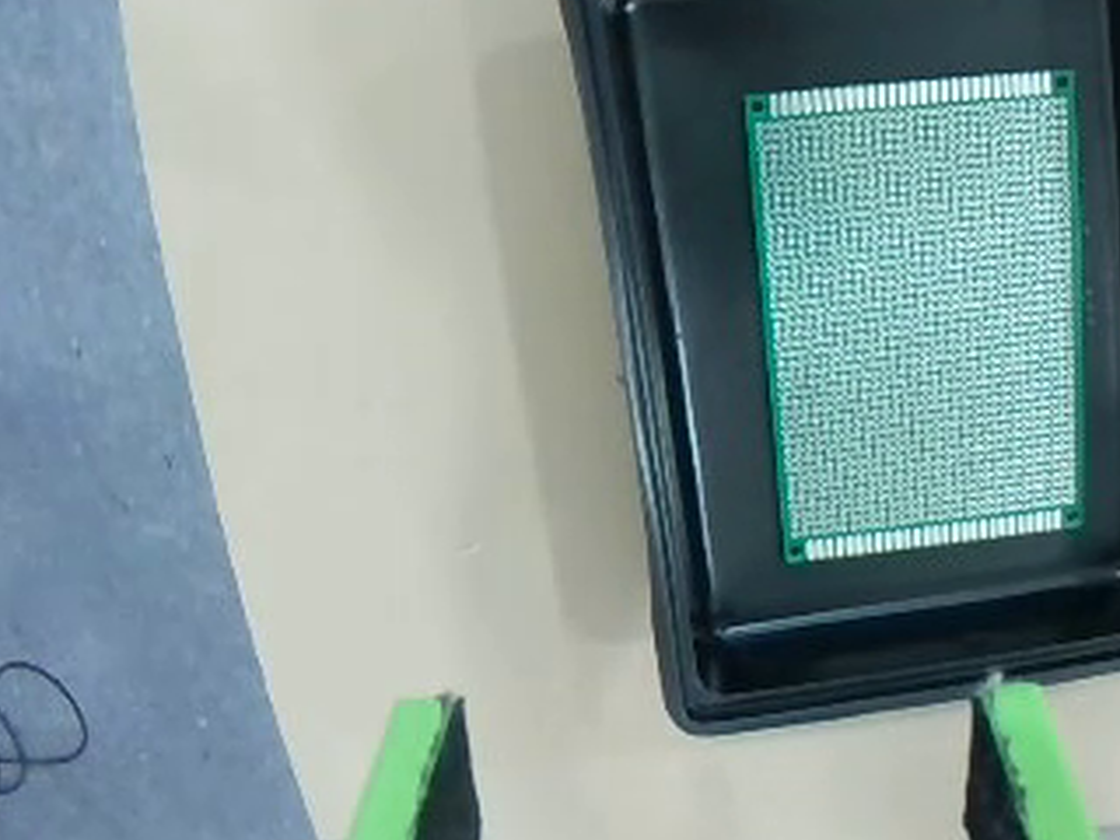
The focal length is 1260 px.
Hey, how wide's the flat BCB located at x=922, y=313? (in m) Just about 0.080 metres.
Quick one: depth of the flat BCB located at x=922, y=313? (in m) 0.303 metres, roughly.
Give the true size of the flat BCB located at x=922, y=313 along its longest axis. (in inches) 4.6 inches, roughly.
